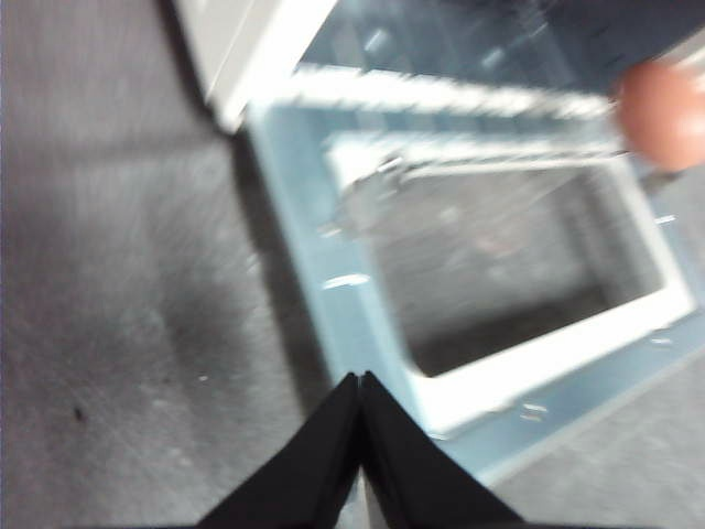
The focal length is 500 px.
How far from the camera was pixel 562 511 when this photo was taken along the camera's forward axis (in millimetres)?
260

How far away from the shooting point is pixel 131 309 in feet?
0.621

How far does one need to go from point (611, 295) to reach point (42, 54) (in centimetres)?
35.9

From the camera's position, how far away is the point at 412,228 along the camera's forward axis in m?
0.280

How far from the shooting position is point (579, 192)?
384 mm

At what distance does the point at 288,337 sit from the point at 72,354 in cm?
8.1

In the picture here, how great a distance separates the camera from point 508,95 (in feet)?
0.978

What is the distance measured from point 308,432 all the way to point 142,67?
20.6 centimetres

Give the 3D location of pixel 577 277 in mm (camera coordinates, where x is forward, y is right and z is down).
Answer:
(341, 147, 8)

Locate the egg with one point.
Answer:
(661, 116)

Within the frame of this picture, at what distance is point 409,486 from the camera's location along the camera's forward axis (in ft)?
0.237

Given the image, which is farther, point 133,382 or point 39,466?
point 133,382

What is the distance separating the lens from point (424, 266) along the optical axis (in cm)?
27.4

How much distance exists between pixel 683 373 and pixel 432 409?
0.902 ft

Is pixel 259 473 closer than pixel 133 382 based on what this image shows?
Yes

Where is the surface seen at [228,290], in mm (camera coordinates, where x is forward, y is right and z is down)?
(211, -56, 11)

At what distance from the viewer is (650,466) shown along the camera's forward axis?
31.0 centimetres

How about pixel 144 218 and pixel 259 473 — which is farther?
pixel 144 218
